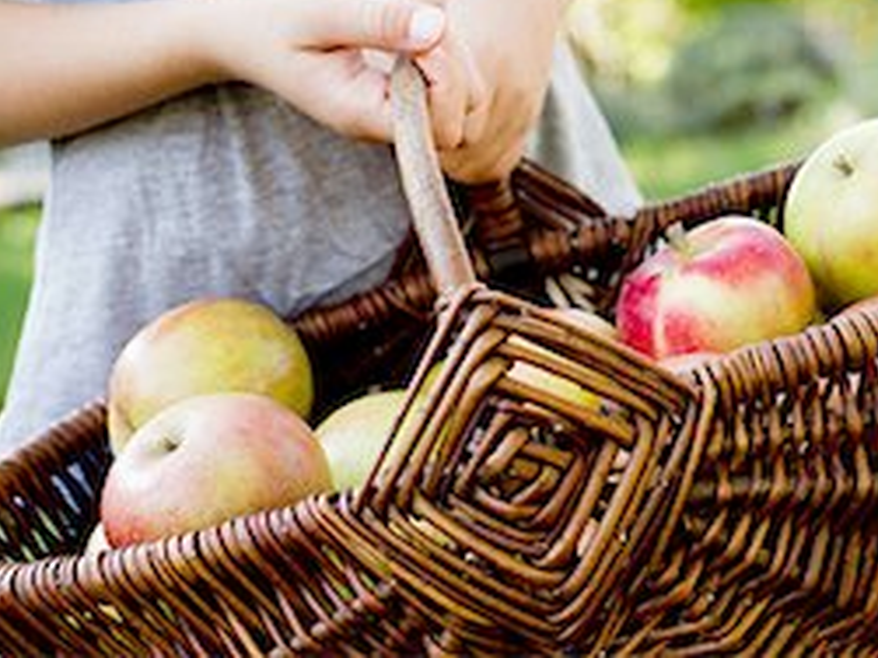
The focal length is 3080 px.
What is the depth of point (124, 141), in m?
1.257
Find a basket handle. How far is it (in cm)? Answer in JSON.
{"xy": [428, 180], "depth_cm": 107.0}
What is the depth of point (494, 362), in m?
0.967
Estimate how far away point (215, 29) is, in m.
1.162
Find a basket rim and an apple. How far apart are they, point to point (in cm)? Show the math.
Basket rim: pixel (851, 323), depth ≈ 101.8 cm
Apple: pixel (211, 467), depth ≈ 106.2 cm
Difference across the image ≈ 22.3 cm
Depth difference = 106.2 − 101.8 = 4.4 cm
Total distance = √(difference across the image² + depth difference²) = √(22.3² + 4.4²) = 22.7 cm
